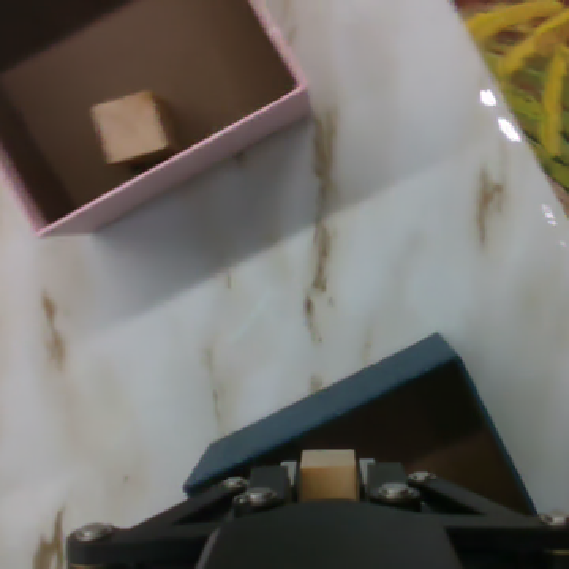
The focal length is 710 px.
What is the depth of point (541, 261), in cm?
40.0
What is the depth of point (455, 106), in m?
0.394
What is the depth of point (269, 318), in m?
0.403
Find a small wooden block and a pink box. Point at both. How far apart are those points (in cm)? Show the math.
Small wooden block: at (130, 117), depth ~ 36.2 cm
Pink box: at (41, 57), depth ~ 39.0 cm
Offset across the image ~ 6.8 cm
Depth offset = 39.0 - 36.2 = 2.8 cm
Total distance = sqrt(offset across the image**2 + depth offset**2) = sqrt(6.8**2 + 2.8**2) = 7.4 cm
